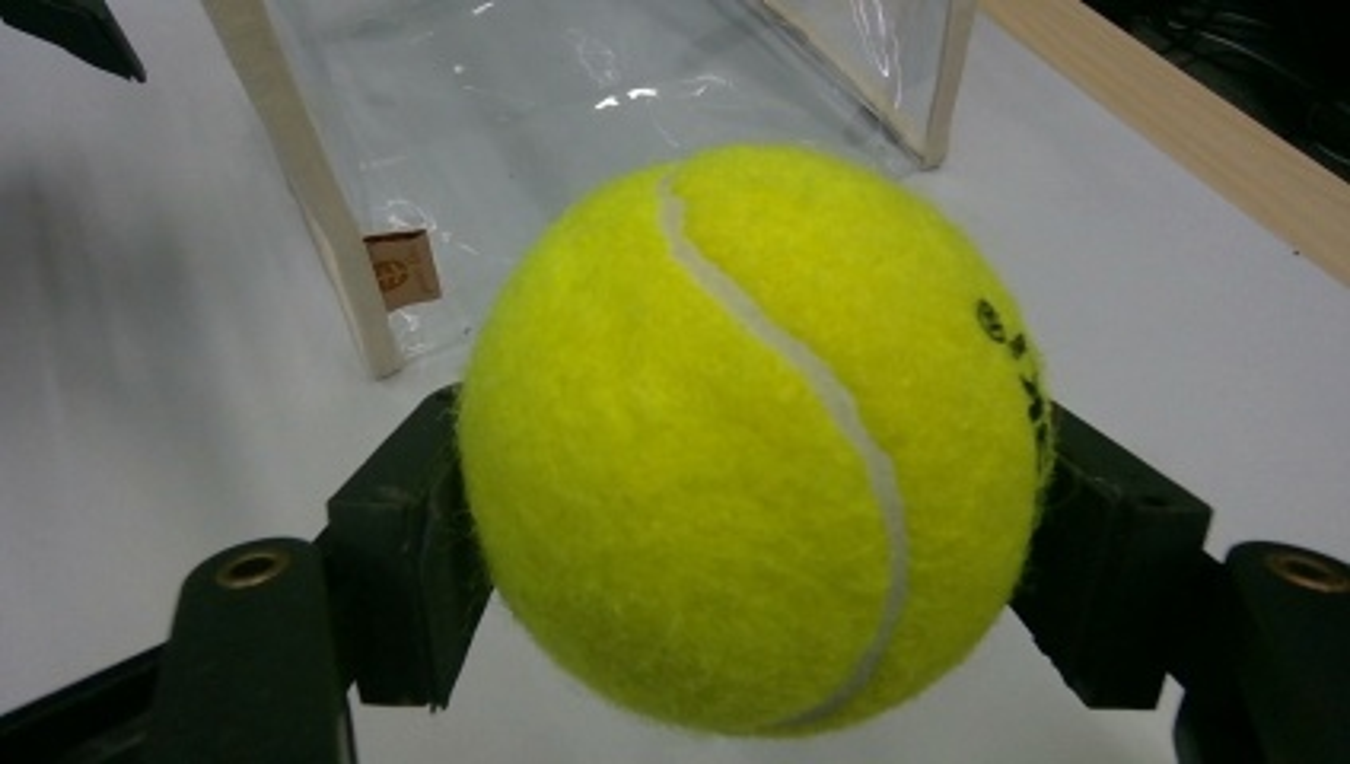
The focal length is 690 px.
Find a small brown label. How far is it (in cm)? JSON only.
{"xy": [399, 249], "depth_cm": 19.8}
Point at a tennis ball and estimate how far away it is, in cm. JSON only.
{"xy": [756, 421], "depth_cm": 5.5}
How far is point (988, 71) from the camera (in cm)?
34.2
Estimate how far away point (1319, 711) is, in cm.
5.0
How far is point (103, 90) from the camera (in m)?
0.306
